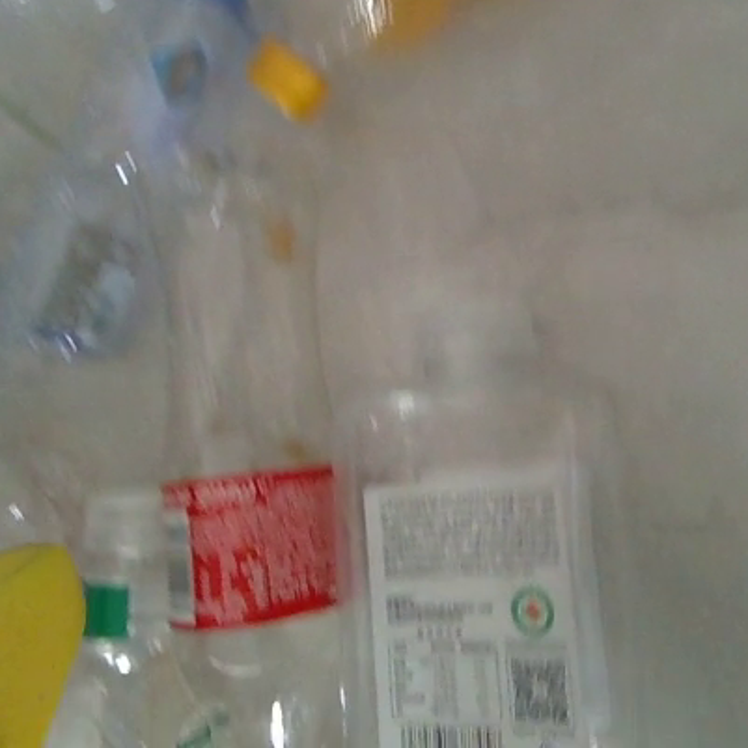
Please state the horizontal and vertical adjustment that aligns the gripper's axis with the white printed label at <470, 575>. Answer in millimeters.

The gripper should go 9 mm right and 88 mm down.

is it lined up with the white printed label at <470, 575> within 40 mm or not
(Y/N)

N.

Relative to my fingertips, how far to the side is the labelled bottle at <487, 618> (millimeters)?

Should be 14 mm right.

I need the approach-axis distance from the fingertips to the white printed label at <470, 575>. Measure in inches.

Approx. 3.3 in.

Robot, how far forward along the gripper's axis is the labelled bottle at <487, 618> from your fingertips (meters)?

That'd be 0.076 m.

